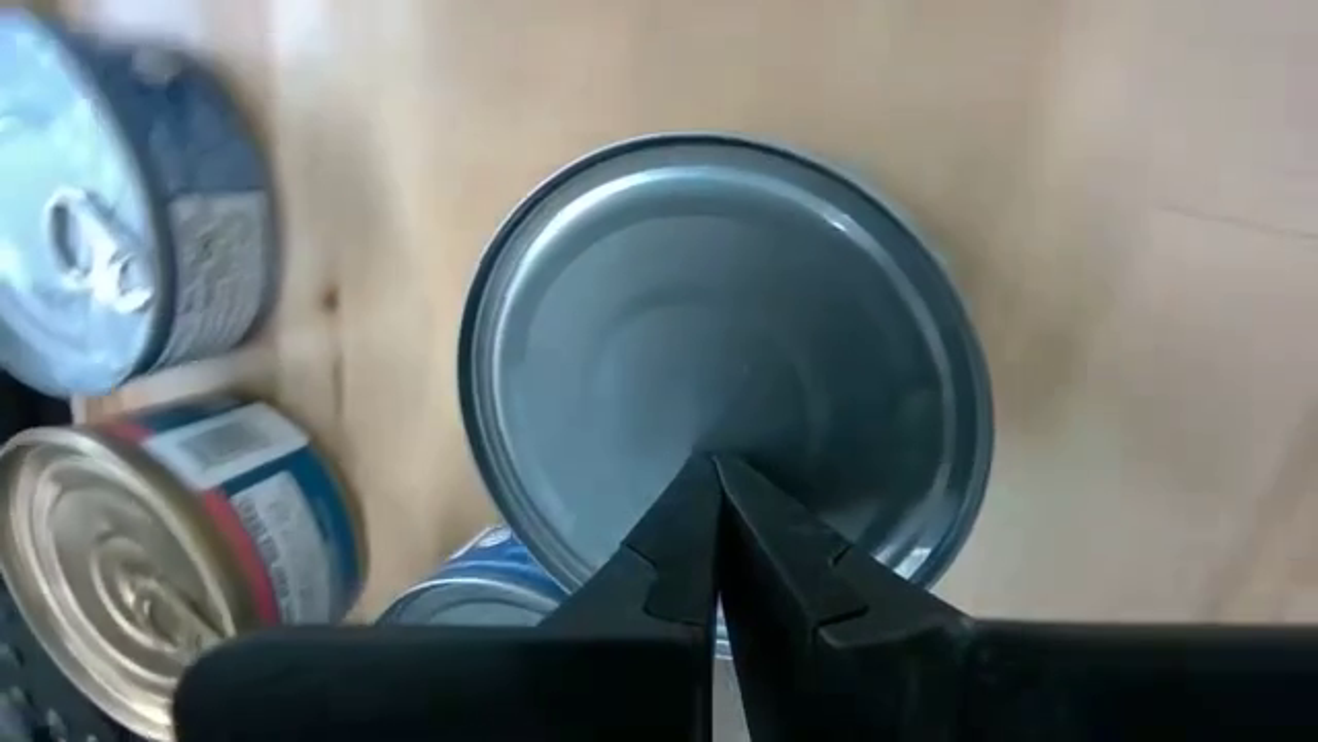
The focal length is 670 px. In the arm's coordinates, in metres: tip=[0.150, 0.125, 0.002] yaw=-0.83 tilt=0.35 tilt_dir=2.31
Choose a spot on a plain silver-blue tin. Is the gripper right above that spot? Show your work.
Plain silver-blue tin: at (721, 359)
Spot straight below the gripper: (747, 453)
Error right in the picture ≈ -0.002 m
Error up in the picture ≈ 0.022 m
Picture right, in the arm's axes = (cos(yaw), sin(yaw)) = (cos(-0.83), sin(-0.83)) = (0.675, -0.738)
Picture up, in the arm's axes = (-sin(yaw), cos(yaw)) = (0.738, 0.675)
Move = error right × picture right + error up × picture up = -0.002 × (0.675, -0.738) + 0.022 × (0.738, 0.675) = (0.015, 0.016) m
Target = tip + move = (0.150, 0.125) + (0.015, 0.016) = (0.165, 0.141) m
Distance to move = √(0.015² + 0.016²) = 0.022 m
Lined up (within 0.02 m)? 0.022 ≥ 0.02, so no
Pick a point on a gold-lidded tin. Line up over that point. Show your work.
Gold-lidded tin: at (124, 588)
Spot straight below the gripper: (747, 453)
Error right in the picture ≈ -0.134 m
Error up in the picture ≈ -0.040 m
Picture right, in the arm's axes = (cos(yaw), sin(yaw)) = (cos(-0.83), sin(-0.83)) = (0.675, -0.738)
Picture up, in the arm's axes = (-sin(yaw), cos(yaw)) = (0.738, 0.675)
Move = error right × picture right + error up × picture up = -0.134 × (0.675, -0.738) + (-0.040) × (0.738, 0.675) = (-0.120, 0.072) m
Target = tip + move = (0.150, 0.125) + (-0.120, 0.072) = (0.030, 0.197) m
Distance to move = √((-0.120)² + 0.072²) = 0.140 m
Lined up to begin with (within 0.02 m)? 0.140 ≥ 0.02, so no
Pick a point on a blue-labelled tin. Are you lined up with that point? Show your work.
Blue-labelled tin: at (470, 590)
Spot straight below the gripper: (747, 453)
Error right in the picture ≈ -0.046 m
Error up in the picture ≈ -0.025 m
Picture right, in the arm's axes = (cos(yaw), sin(yaw)) = (cos(-0.83), sin(-0.83)) = (0.675, -0.738)
Picture up, in the arm's axes = (-sin(yaw), cos(yaw)) = (0.738, 0.675)
Move = error right × picture right + error up × picture up = -0.046 × (0.675, -0.738) + (-0.025) × (0.738, 0.675) = (-0.050, 0.017) m
Target = tip + move = (0.150, 0.125) + (-0.050, 0.017) = (0.100, 0.142) m
Distance to move = √((-0.050)² + 0.017²) = 0.053 m
Lined up (within 0.02 m)? 0.053 ≥ 0.02, so no
